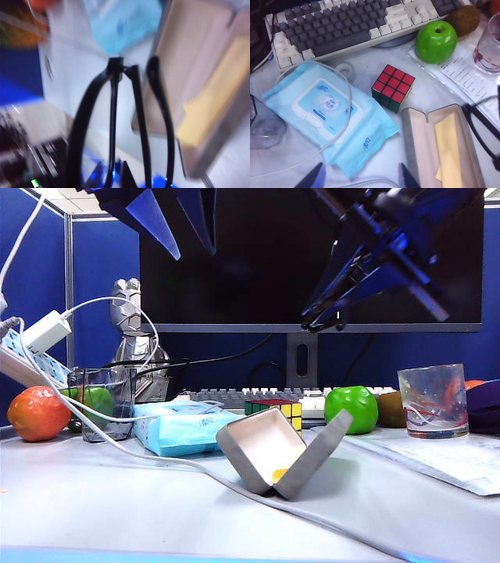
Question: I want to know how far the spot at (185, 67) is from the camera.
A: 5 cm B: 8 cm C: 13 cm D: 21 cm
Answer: D: 21 cm

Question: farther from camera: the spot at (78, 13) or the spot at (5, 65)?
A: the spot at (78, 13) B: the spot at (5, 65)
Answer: B: the spot at (5, 65)

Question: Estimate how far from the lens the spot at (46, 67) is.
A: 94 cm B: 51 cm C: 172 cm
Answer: B: 51 cm

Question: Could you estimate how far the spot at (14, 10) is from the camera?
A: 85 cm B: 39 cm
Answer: B: 39 cm

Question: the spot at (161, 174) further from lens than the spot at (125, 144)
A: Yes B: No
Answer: B: No

